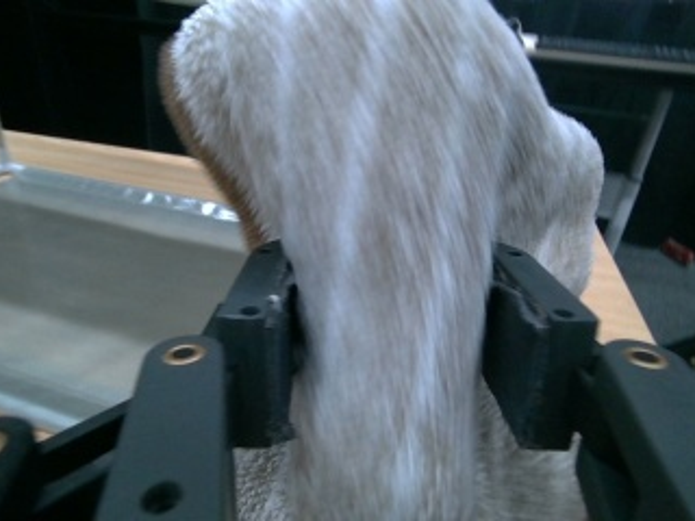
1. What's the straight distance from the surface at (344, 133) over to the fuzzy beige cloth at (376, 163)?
8 mm
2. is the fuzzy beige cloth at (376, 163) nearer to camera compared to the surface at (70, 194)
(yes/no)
yes
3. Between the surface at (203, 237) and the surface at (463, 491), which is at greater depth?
the surface at (203, 237)
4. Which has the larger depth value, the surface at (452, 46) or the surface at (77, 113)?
the surface at (77, 113)
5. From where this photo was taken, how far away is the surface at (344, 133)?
84 mm
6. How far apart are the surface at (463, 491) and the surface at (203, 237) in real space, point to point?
358 mm
